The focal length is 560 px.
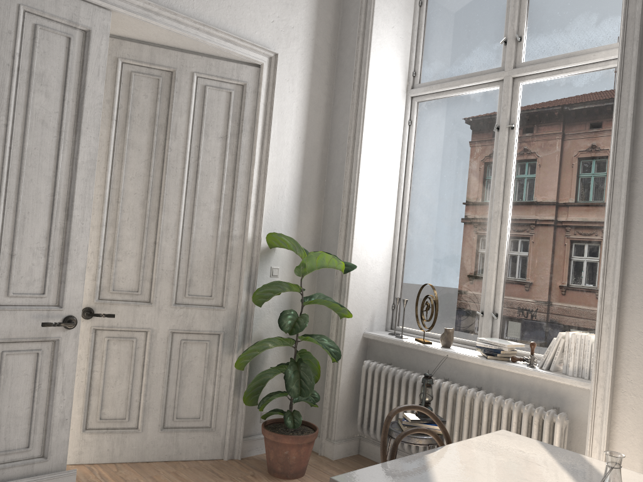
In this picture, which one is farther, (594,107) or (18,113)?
(594,107)

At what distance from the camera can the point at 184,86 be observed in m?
3.81

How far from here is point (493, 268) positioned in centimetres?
381

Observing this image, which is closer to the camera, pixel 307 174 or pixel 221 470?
pixel 221 470

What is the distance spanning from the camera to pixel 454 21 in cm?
427

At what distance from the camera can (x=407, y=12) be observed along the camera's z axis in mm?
4470

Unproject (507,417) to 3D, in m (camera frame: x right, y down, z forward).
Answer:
(1.09, 1.01, 3.27)

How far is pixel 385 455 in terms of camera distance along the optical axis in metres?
2.10

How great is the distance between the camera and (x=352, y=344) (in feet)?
13.8

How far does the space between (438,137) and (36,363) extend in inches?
124

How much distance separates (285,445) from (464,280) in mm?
1698

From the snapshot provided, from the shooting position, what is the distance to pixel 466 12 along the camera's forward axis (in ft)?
13.8

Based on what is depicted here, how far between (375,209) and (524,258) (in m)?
1.17

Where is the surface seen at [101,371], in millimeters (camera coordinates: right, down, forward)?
(-1454, 833, 3679)

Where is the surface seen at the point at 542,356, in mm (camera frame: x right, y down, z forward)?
(1406, 703, 3546)

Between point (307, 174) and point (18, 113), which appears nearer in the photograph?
point (18, 113)

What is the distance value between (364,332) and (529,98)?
80.8 inches

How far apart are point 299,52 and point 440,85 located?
43.3 inches

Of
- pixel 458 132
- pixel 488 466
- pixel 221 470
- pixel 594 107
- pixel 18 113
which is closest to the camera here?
pixel 488 466

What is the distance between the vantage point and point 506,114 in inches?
151

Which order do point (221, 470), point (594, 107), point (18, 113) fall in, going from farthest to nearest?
point (221, 470) > point (594, 107) > point (18, 113)

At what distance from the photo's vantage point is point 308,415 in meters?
4.37

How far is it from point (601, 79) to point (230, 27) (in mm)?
2419
